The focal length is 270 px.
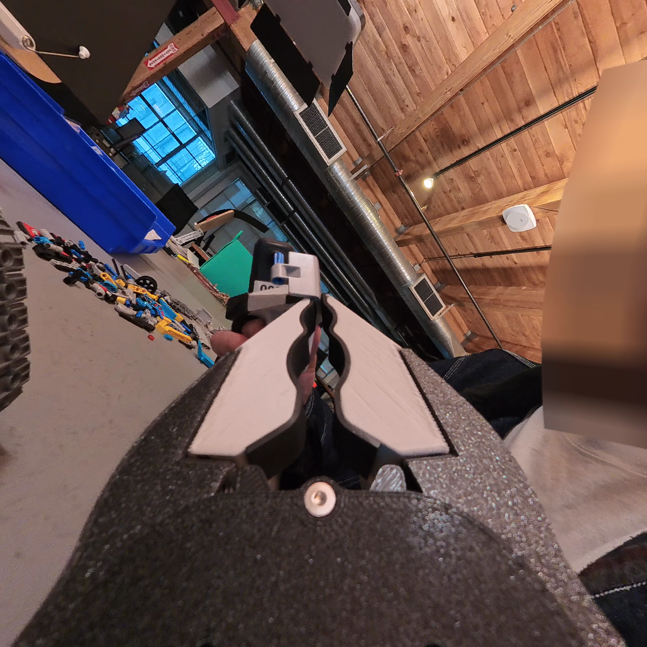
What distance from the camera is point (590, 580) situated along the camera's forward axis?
19.4 cm

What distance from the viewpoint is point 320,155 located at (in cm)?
336.5

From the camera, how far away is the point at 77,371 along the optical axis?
0.200 m

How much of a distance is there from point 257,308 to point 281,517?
15.8cm

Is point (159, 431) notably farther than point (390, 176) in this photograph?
No

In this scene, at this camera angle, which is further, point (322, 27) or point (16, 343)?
point (322, 27)

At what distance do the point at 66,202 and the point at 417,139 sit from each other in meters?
3.691

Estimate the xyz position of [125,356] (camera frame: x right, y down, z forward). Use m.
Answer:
(-0.194, 0.032, 0.266)

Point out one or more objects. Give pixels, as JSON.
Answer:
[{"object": "blue pin", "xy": [279, 257]}]

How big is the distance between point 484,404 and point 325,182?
155.87 inches

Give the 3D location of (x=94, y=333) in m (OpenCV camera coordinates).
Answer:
(-0.214, 0.009, 0.253)

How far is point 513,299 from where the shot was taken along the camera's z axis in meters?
3.496

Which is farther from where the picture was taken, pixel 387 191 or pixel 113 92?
pixel 387 191

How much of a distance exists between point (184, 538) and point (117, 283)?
1.339 ft

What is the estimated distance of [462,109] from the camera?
258.0 cm

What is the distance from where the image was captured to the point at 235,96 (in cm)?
496.3

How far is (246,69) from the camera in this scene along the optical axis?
3269 mm

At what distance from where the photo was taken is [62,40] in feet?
1.036
